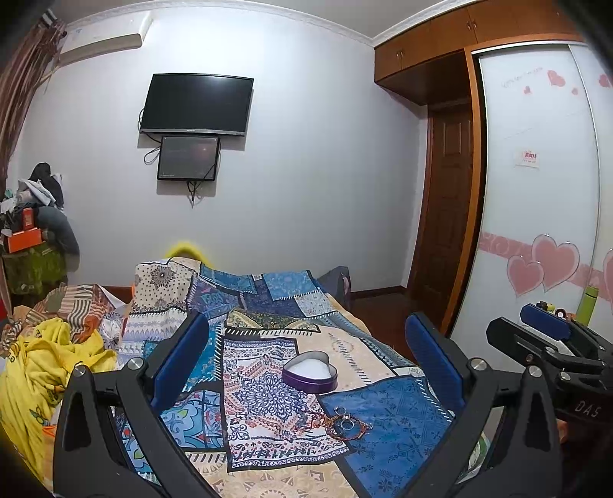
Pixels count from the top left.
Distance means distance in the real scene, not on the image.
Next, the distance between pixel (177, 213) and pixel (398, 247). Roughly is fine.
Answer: Roughly 2.0 m.
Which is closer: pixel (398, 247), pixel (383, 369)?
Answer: Pixel (383, 369) is the nearer one.
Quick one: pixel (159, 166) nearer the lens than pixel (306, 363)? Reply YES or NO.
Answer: NO
